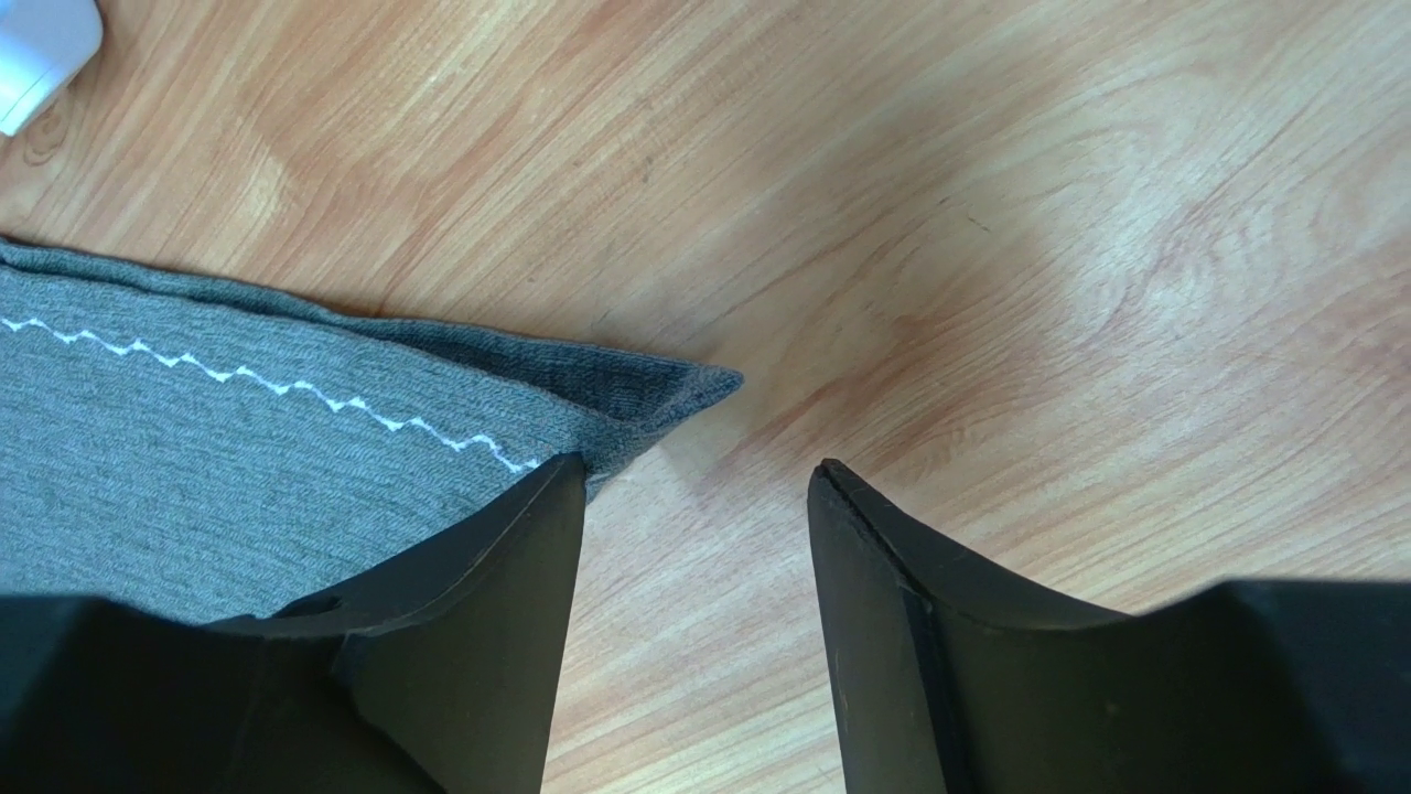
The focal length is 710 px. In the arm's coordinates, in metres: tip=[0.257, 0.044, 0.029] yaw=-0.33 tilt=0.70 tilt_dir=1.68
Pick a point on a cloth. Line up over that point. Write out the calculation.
Cloth: pixel (249, 447)
Going straight down, the gripper lands at: (720, 449)
Offset right in the picture ≈ -0.151 m
Offset up in the picture ≈ -0.015 m
Picture right, in the arm's axes = (cos(yaw), sin(yaw)) = (cos(-0.33), sin(-0.33)) = (0.946, -0.324)
Picture up, in the arm's axes = (-sin(yaw), cos(yaw)) = (0.324, 0.946)
Move = offset right · picture right + offset up · picture up = -0.151 · (0.946, -0.324) + (-0.015) · (0.324, 0.946) = (-0.148, 0.035) m
New position = tip + move = (0.257, 0.044) + (-0.148, 0.035) = (0.109, 0.079) m
Length of the move = √((-0.148)² + 0.035²) = 0.152 m
Lined up before the move (within 0.02 m)? 0.152 ≥ 0.02, so no
